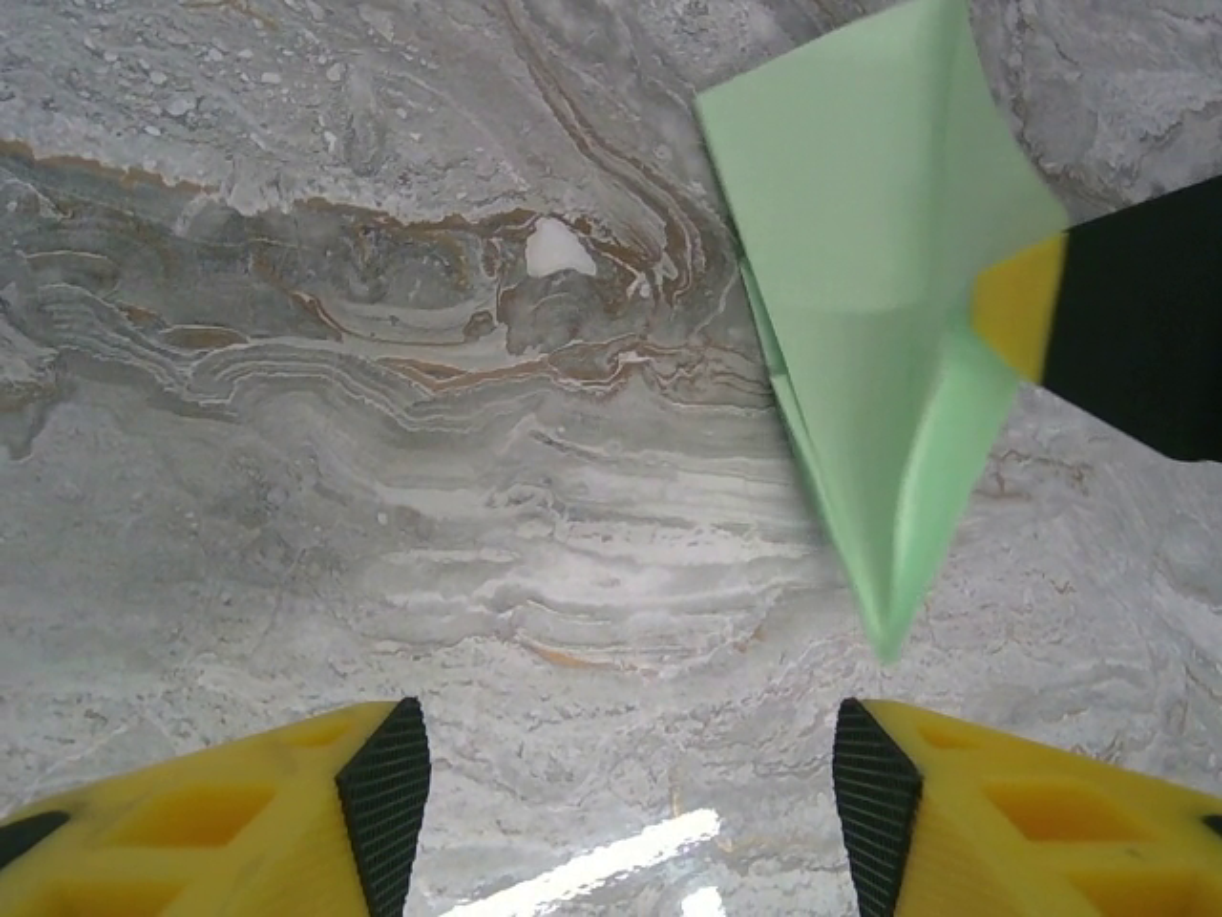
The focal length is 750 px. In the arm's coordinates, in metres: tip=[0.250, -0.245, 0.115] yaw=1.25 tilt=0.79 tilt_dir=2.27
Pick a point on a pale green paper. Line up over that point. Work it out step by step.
Pale green paper: pixel (816, 134)
Where the gripper would land: (434, 679)
Error right in the image ≈ 0.116 m
Error up in the image ≈ 0.175 m
Image right, in the arm's axes = (cos(yaw), sin(yaw)) = (cos(1.25), sin(1.25)) = (0.315, 0.949)
Image up, in the arm's axes = (-sin(yaw), cos(yaw)) = (-0.949, 0.315)
Move = error right × image right + error up × image up = 0.116 × (0.315, 0.949) + 0.175 × (-0.949, 0.315) = (-0.130, 0.165) m
Target = tip + move = (0.250, -0.245) + (-0.130, 0.165) = (0.120, -0.080) m
Length of the move = √((-0.130)² + 0.165²) = 0.210 m
Already lined up (within 0.02 m)? 0.210 ≥ 0.02, so no
